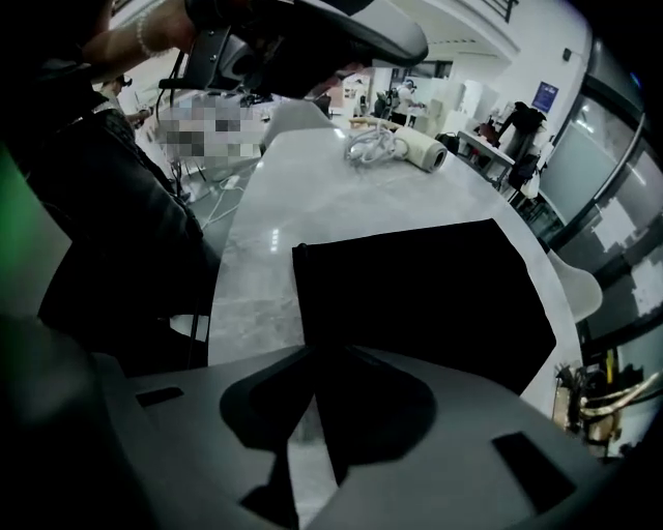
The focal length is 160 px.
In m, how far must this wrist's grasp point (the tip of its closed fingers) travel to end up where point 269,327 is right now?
0.048

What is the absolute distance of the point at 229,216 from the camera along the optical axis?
4.224ft

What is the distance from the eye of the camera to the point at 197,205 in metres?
1.378

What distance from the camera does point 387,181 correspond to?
247 millimetres

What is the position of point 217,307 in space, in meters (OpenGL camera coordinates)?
(-0.109, -0.037, -0.128)

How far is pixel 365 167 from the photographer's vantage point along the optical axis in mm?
271

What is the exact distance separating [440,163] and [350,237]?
31.8 cm

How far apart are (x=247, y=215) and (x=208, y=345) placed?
0.528ft

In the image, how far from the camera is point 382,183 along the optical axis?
0.242 m

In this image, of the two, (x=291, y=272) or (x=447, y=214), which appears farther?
(x=447, y=214)

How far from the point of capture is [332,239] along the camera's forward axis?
0.567 feet

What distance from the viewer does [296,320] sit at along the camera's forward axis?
0.420 ft

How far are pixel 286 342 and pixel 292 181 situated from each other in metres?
0.235

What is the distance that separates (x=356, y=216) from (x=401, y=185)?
0.131 meters

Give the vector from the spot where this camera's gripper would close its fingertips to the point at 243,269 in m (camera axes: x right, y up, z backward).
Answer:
(-0.083, 0.053, -0.044)

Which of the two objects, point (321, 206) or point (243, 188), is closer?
point (321, 206)

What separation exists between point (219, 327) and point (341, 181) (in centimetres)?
25.8

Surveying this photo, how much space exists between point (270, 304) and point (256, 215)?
0.412 feet

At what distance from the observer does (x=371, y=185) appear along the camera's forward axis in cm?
23.5

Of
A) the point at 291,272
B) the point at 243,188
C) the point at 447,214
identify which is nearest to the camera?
the point at 291,272

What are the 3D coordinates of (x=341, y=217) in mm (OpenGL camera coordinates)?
(13, 65, -191)

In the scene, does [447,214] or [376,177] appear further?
[376,177]

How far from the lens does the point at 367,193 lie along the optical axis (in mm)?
223

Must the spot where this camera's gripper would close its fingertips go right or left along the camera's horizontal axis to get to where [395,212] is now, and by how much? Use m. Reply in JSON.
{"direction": "right", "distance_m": 0.097}

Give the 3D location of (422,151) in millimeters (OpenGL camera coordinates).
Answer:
(189, 245, -252)

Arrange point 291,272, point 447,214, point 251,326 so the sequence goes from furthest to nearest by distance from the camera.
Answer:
point 447,214 → point 291,272 → point 251,326
